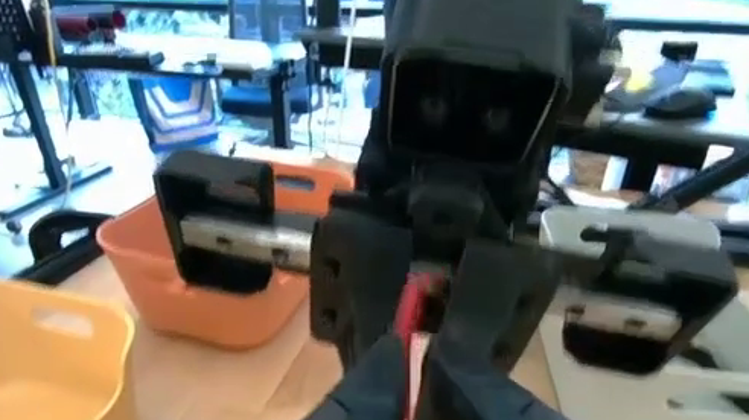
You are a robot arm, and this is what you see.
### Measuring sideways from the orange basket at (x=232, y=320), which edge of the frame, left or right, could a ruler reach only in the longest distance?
right

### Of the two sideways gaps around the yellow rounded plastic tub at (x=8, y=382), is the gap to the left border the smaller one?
yes

